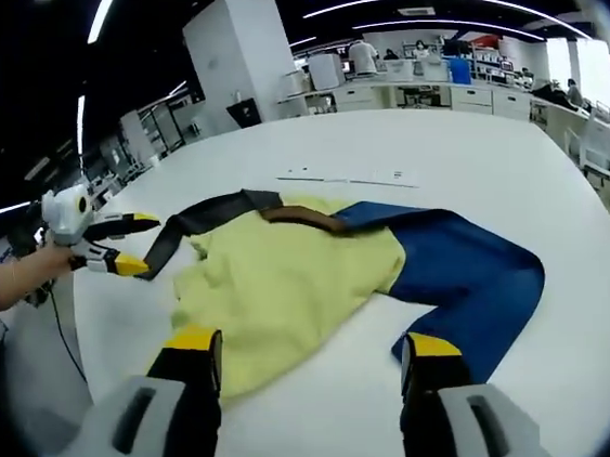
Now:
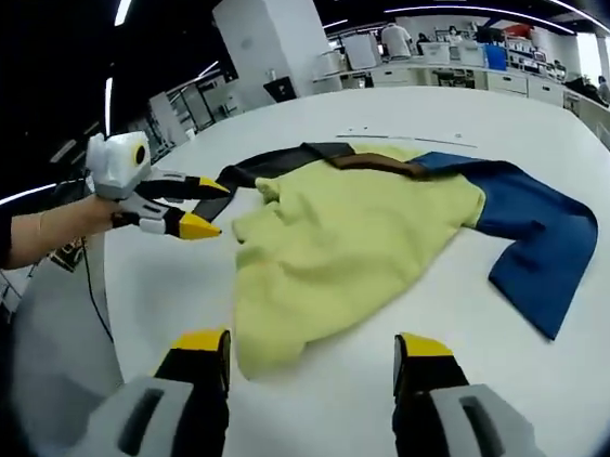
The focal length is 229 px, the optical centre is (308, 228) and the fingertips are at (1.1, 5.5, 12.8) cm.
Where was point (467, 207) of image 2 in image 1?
[381, 271]
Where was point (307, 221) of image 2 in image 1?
[229, 284]
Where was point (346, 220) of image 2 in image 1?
[261, 284]
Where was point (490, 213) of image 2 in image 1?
[408, 277]
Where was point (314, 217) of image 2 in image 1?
[233, 281]
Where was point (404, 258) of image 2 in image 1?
[306, 329]
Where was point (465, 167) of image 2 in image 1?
[391, 220]
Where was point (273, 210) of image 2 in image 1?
[203, 269]
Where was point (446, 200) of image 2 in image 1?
[360, 264]
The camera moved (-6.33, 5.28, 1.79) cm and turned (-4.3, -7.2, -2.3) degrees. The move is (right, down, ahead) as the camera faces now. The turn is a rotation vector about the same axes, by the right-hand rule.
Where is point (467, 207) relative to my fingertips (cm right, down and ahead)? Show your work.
Match in image 1: (381, 271)
Lens distortion: too large to triangulate
Estimated depth ≈ 19.0 cm
Right of the camera ≈ 16.0 cm
Down from the camera ≈ -2.1 cm
From the fingertips = (right, down, depth) - fingertips = (16.0, -2.1, 19.0) - (1.1, 5.5, 12.8) = (14.9, -7.6, 6.2) cm
Would the fingertips close on that exact spot? no
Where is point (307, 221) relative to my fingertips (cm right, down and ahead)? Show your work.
Match in image 1: (229, 284)
Lens distortion: too large to triangulate
Estimated depth ≈ 24.9 cm
Right of the camera = (x - centre x) * depth / focal length = (307 - 308) * 24.9 / 229 = -0.1 cm
Down from the camera = (y - centre y) * depth / focal length = (221 - 228) * 24.9 / 229 = -0.8 cm
From the fingertips = (right, down, depth) - fingertips = (-0.1, -0.8, 24.9) - (1.1, 5.5, 12.8) = (-1.2, -6.3, 12.1) cm
Would the fingertips close on that exact spot? no
